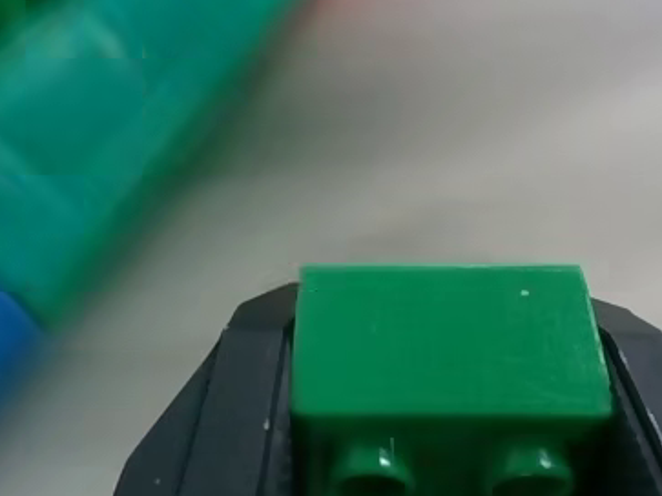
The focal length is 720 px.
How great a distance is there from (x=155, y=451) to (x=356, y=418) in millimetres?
19

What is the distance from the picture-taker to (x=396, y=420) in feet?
0.225

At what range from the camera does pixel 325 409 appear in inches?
2.73

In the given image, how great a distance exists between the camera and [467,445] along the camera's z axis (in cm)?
7.1

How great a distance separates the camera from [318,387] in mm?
71

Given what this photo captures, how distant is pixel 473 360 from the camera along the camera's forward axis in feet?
0.233

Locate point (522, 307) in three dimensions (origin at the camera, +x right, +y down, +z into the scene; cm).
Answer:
(2.0, 0.6, 7.5)

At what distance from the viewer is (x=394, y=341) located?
0.073 metres

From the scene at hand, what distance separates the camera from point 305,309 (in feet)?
0.250

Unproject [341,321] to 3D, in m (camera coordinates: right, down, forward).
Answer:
(0.001, 0.008, 0.075)

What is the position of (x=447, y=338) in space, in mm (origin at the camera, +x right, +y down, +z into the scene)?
(12, 9, 73)

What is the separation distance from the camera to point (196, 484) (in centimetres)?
6.2

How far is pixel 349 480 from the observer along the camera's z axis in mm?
71
